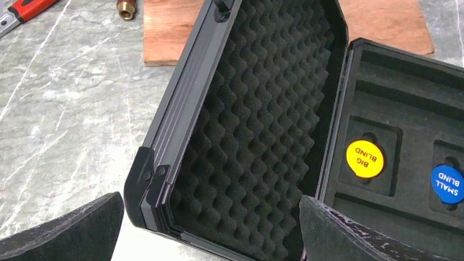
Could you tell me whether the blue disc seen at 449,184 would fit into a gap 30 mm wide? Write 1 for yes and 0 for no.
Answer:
0
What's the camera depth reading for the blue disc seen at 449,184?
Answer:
around 378 mm
